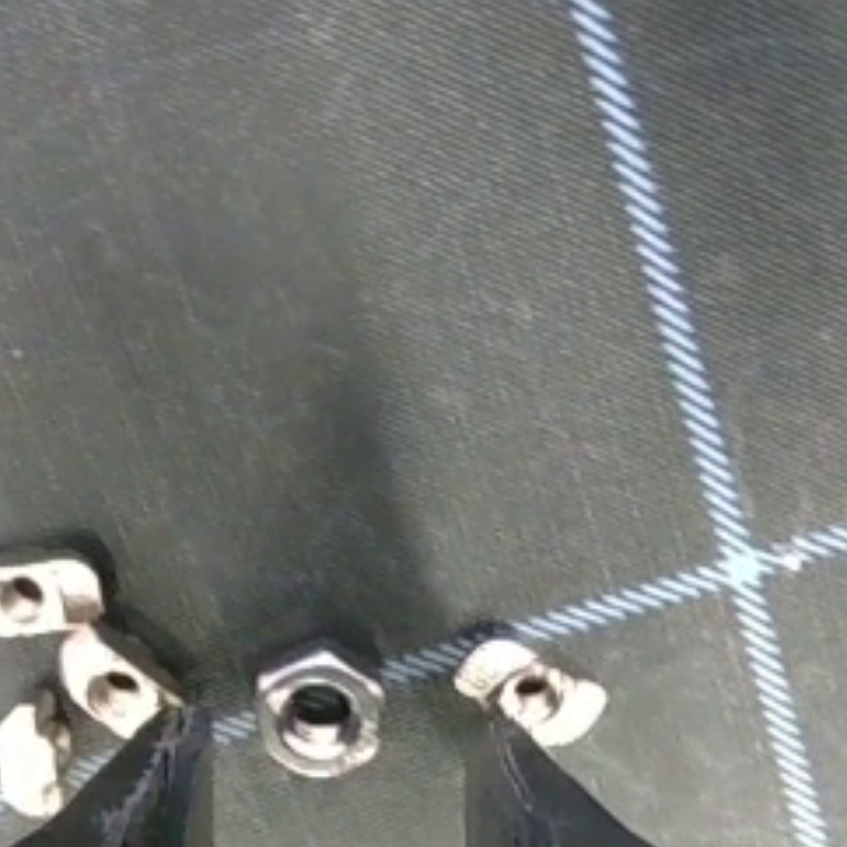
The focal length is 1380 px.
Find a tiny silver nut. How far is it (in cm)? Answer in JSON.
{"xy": [26, 596], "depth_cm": 15.0}
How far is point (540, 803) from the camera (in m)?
0.114
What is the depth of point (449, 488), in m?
0.144
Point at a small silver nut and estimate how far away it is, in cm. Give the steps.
Location: (320, 701)
Edges: (320, 642), (320, 775)
Size in pixels = 775 - 642 = 133 px
Real size ~ 1.5 cm
Depth = focal length * real size / size in pixels = 1380 * 1.5 / 133 = 15.6 cm
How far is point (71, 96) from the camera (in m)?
0.132
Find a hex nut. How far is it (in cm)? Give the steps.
Location: (547, 701)
Edges: (464, 659), (594, 727)
Size in pixels = sqrt((594 - 464)**2 + (727 - 659)**2) = 147 px
Real size ~ 1.6 cm
Depth = focal length * real size / size in pixels = 1380 * 1.6 / 147 = 15.0 cm
